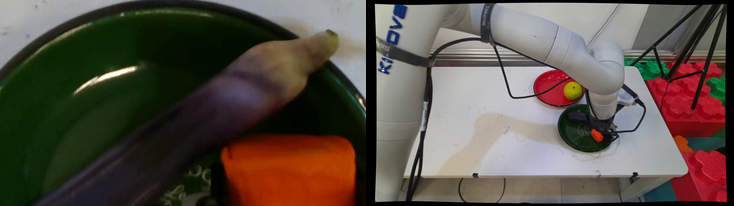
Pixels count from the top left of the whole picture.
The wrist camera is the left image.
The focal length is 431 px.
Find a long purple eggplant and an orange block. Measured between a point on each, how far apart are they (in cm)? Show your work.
Long purple eggplant: pixel (191, 129), depth ≈ 18.4 cm
Orange block: pixel (291, 187), depth ≈ 16.0 cm
Offset across the image ≈ 4.3 cm
Depth offset = 18.4 - 16.0 = 2.4 cm
Distance = √(offset across the image² + depth offset²) = √(4.3² + 2.4²) = 4.9 cm
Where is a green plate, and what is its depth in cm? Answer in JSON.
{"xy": [47, 116], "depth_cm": 22.9}
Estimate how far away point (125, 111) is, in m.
0.236
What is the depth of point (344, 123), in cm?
21.0
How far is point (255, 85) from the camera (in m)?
0.183
